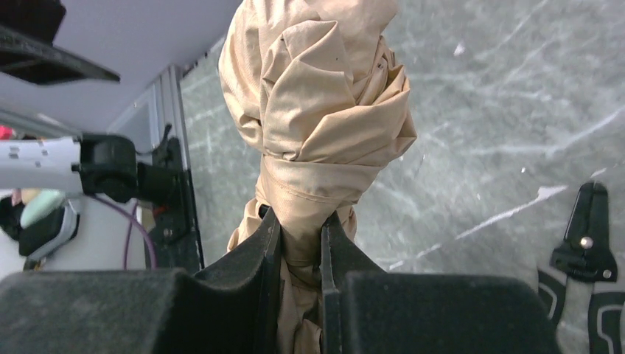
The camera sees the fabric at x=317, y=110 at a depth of 10.4 centimetres.
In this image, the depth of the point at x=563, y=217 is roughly 26.3 centimetres.
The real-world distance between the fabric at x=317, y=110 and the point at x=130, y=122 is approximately 75.9 centimetres.
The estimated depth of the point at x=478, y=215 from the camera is 29.8 centimetres.
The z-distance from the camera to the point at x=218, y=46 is 63.3 centimetres.
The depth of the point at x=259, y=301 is 7.0 centimetres.
